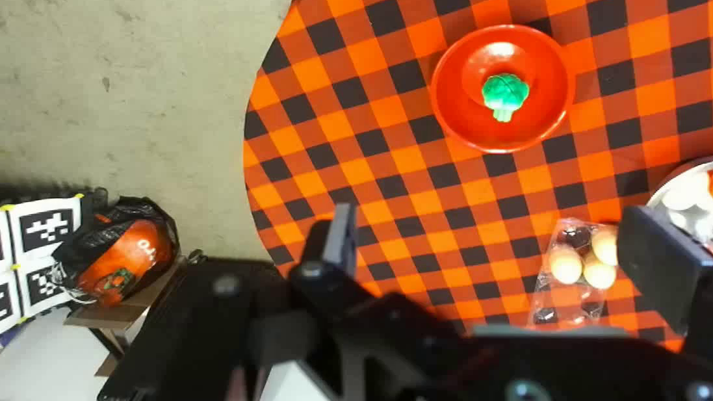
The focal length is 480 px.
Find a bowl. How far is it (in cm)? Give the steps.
Location: (548, 99)
Edges: (432, 105), (568, 73)
Size in pixels = sqrt((568 - 432)^2 + (105 - 73)^2) = 140 px
Physical size: about 16.0 cm
Depth = focal length * physical size / size in pixels = 480 * 16.0 / 140 = 54.9 cm
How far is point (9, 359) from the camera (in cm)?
181.2
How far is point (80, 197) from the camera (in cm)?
184.3
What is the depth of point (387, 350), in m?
0.085
